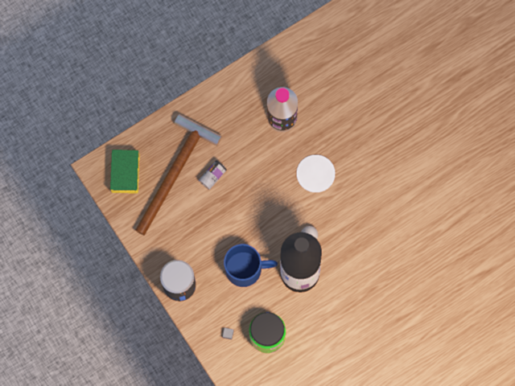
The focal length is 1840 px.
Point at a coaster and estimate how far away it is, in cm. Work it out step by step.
Location: (315, 174)
Endpoints: (297, 173), (334, 173)
Apparent span = 334 − 297 = 37 px
Actual span ≈ 8.4 cm
Distance = focal length × actual span / apparent span = 1840 × 8.4 / 37 = 417.7 cm
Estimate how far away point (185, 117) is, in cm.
420.5
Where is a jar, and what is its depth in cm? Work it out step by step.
Location: (267, 332)
Endpoints: (267, 312), (267, 352)
Apparent span = 352 − 312 = 40 px
Actual span ≈ 9.0 cm
Distance = focal length × actual span / apparent span = 1840 × 9.0 / 40 = 414.0 cm
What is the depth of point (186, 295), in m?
4.08
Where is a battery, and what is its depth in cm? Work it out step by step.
Location: (212, 174)
Endpoints: (203, 185), (221, 164)
Apparent span = √((221 − 203)² + (185 − 164)²) = 28 px
Actual span ≈ 6.4 cm
Distance = focal length × actual span / apparent span = 1840 × 6.4 / 28 = 420.6 cm
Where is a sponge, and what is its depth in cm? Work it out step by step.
Location: (125, 171)
Endpoints: (124, 149), (124, 192)
Apparent span = 192 − 149 = 43 px
Actual span ≈ 9.9 cm
Distance = focal length × actual span / apparent span = 1840 × 9.9 / 43 = 423.6 cm
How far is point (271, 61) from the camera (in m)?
4.26
